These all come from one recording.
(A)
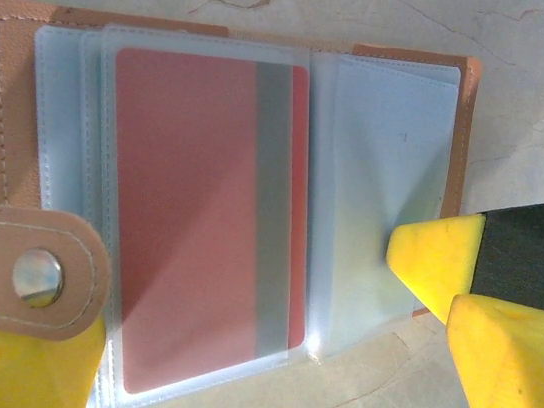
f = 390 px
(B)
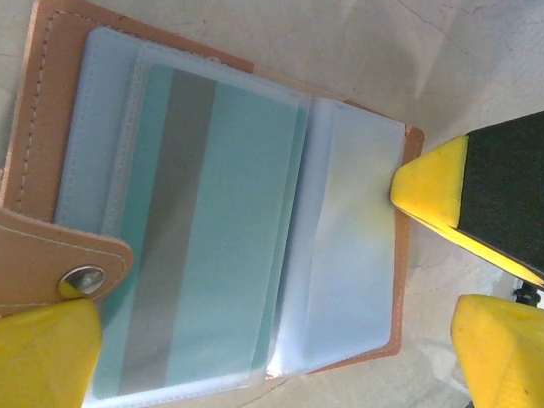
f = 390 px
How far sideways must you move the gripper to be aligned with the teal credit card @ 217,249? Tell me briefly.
My estimate is 1.6 cm left.
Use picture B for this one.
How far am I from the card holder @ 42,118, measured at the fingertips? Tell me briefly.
Estimated at 7.0 cm.
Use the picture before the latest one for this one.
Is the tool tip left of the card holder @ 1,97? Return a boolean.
False
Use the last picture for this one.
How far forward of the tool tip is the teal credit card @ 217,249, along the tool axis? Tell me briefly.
It's 2.2 cm.
